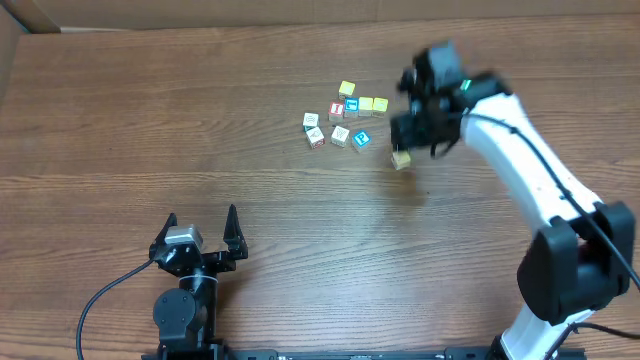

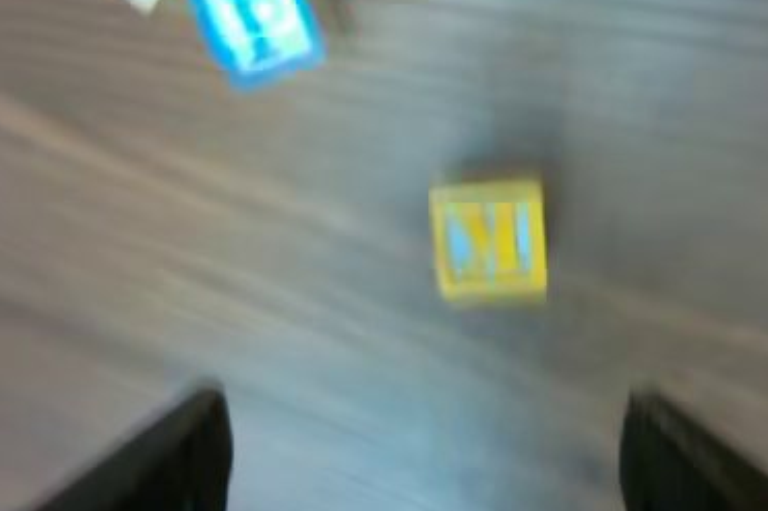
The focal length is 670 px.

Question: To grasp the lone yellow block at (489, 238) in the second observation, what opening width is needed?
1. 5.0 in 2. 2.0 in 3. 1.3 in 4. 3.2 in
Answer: 3

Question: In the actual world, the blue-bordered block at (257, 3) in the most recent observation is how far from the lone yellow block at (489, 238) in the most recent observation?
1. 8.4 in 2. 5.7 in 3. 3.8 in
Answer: 3

